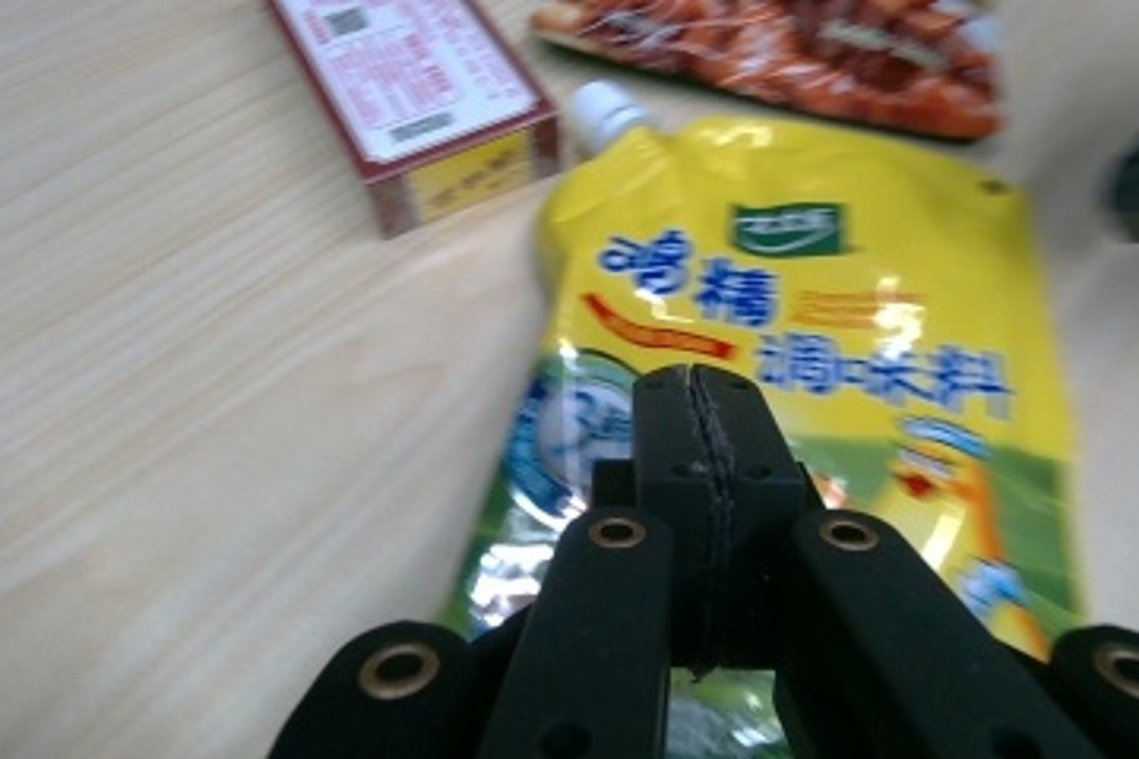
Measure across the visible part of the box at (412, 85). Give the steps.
Real size ≈ 5.7 cm
Endpoints: (336, 123), (503, 41)
Size in the image = √((503 − 336)² + (123 − 41)²) = 186 px
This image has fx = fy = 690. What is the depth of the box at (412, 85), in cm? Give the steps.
Distance from the camera = focal length × real size / size in the image = 690 × 5.7 / 186 = 21.1 cm
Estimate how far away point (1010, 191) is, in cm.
21.1
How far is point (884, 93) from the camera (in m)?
0.229
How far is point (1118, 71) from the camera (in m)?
0.250
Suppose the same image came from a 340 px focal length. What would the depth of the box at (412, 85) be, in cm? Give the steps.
Distance from the camera = focal length × real size / size in the image = 340 × 5.7 / 186 = 10.4 cm
